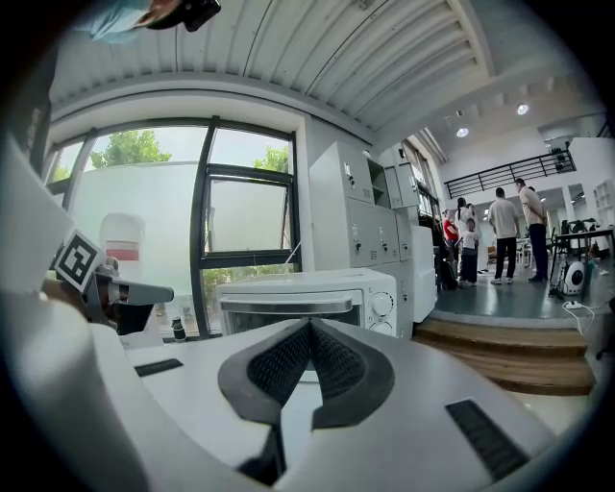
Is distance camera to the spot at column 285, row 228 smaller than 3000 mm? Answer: Yes.
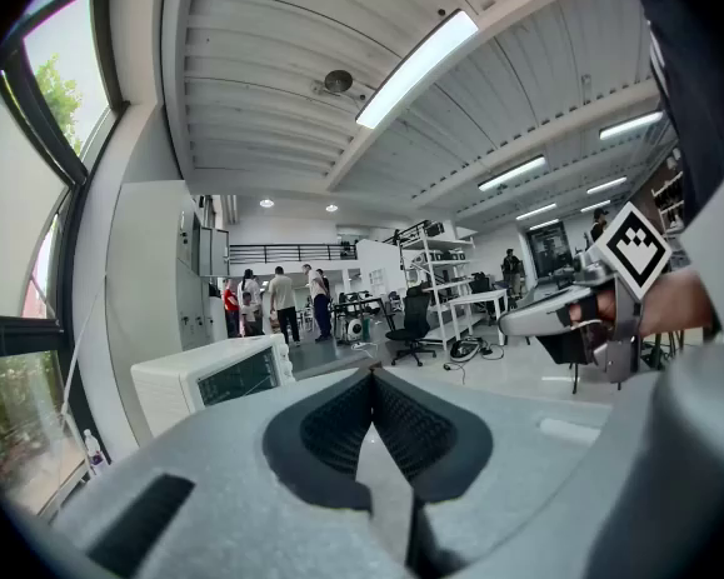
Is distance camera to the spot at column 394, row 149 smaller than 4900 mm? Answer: Yes.
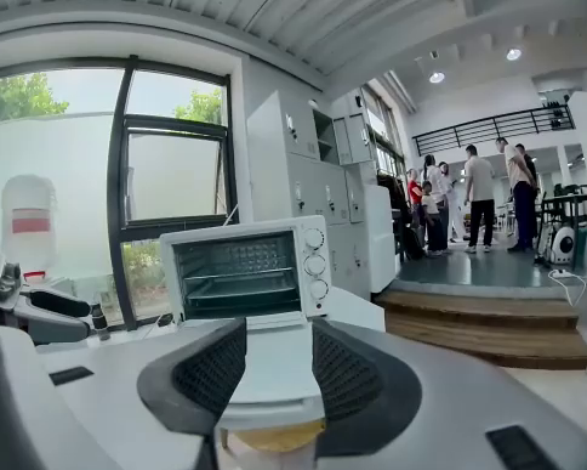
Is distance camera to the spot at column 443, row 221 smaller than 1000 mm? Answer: No.
